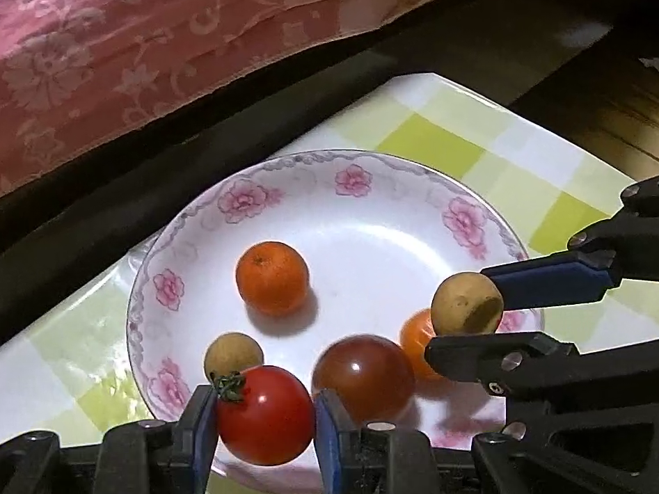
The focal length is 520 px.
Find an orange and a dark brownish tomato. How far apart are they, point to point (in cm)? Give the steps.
Orange: pixel (271, 275), depth ≈ 23.1 cm
Dark brownish tomato: pixel (368, 369), depth ≈ 18.5 cm
Offset across the image ≈ 4.9 cm
Depth offset = 23.1 - 18.5 = 4.6 cm
Straight-line distance = √(offset across the image² + depth offset²) = √(4.9² + 4.6²) = 6.7 cm
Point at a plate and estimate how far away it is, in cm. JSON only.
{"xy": [380, 227], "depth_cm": 26.8}
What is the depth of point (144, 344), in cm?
22.1
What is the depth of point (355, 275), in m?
0.26
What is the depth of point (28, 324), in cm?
26.6
